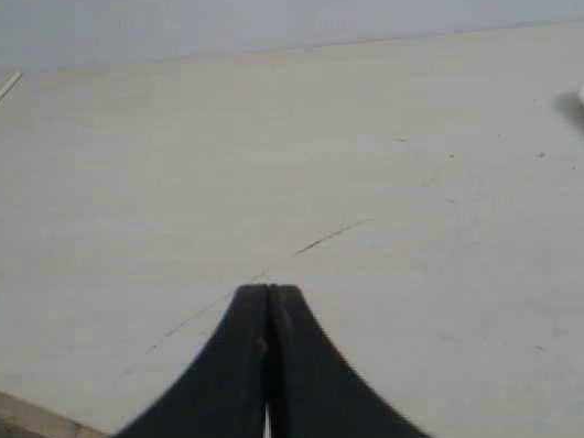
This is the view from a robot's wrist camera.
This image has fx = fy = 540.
Question: Where along the depth axis is the spot at (x=187, y=413), counting from the camera?
Answer: 71 millimetres

Question: checking depth order, the spot at (x=353, y=177) or the short wooden stick at (x=15, y=418) nearer the camera?
Answer: The short wooden stick at (x=15, y=418)

Question: camera to the spot at (x=557, y=321) distance pls
Answer: 321 millimetres

Question: Which is more close to camera, the spot at (x=163, y=137) or the spot at (x=408, y=25)?
Answer: The spot at (x=163, y=137)

Question: I need to know which of the spot at (x=404, y=277) and the spot at (x=103, y=67) is farther from the camera.
Answer: The spot at (x=103, y=67)

